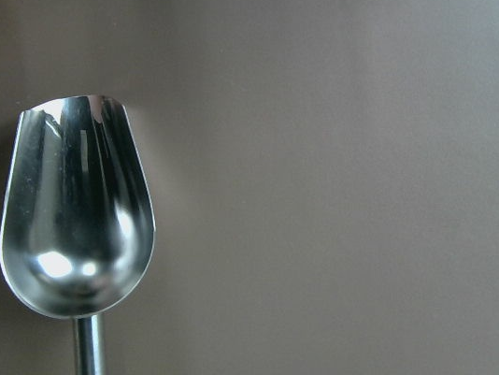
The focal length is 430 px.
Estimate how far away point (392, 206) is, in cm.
33.6
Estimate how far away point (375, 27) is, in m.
0.335
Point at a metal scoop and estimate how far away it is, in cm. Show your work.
Position in the image: (77, 241)
Opposite edges: (66, 317), (95, 95)
Apparent size = √((95 - 66)² + (317 - 95)²) = 224 px
Real size ≈ 14.8 cm
Depth = focal length · real size / apparent size = 430 · 14.8 / 224 = 28.4 cm
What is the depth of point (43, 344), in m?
0.314
